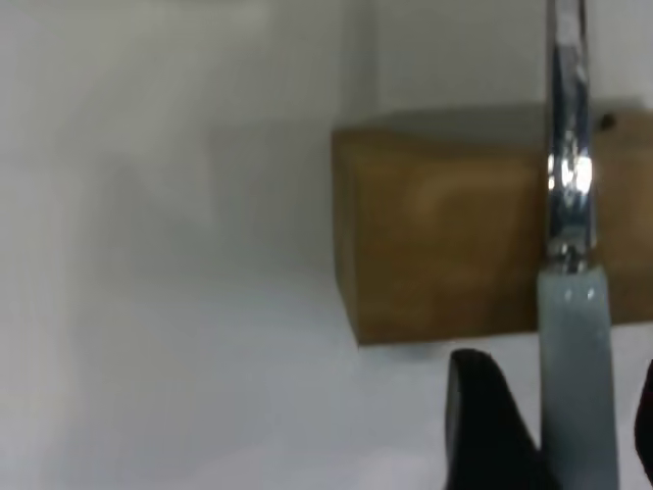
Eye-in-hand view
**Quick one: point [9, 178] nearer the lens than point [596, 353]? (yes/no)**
no

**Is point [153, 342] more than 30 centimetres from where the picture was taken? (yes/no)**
no

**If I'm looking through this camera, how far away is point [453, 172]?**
around 9.9 centimetres

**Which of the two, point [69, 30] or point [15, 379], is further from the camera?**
point [15, 379]

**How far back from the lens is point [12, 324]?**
around 13.5 centimetres

